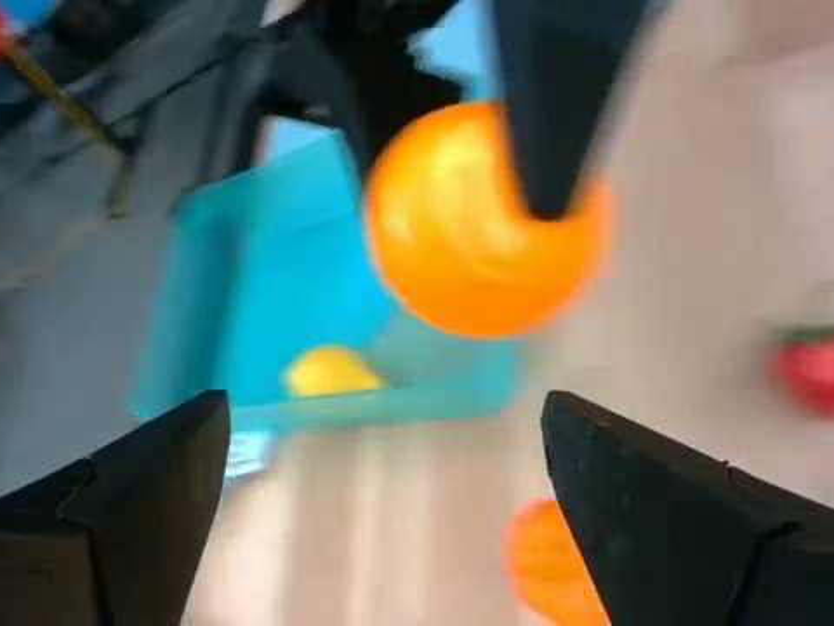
In the gripper frame, how far must I translate up or down so I'm aligned with the orange ball at x=482, y=266?
Options: up: 27 millimetres | down: 27 millimetres
-> up: 27 millimetres
from the fingertips, is the strawberry under 400 millimetres away
Options: No | Yes
-> Yes
Looking at the gripper, is the orange ball at x=482, y=266 off to its left or its right?
Options: right | left
-> right
Ignoring left-right and up-down, how far ahead of the fingers along the gripper's axis is the orange ball at x=482, y=266?
Options: 21 millimetres | 10 millimetres
-> 10 millimetres
